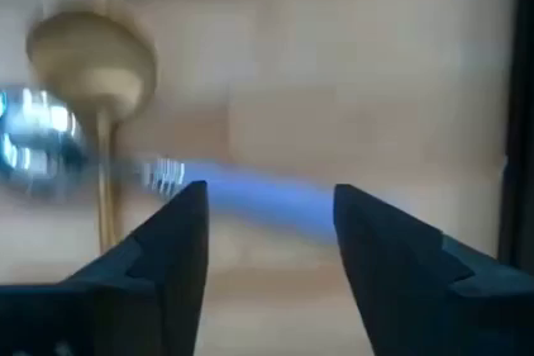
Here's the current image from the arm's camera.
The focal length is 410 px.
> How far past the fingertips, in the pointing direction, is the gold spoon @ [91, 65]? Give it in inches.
Looking down the gripper's axis, the fingertips are behind the gold spoon @ [91, 65] by 1.3 inches.
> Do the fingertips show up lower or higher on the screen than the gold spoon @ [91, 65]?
In the picture, the fingertips appear lower than the gold spoon @ [91, 65].
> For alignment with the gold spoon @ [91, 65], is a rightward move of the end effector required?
Nope.
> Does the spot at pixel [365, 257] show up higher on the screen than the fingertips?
Nope.
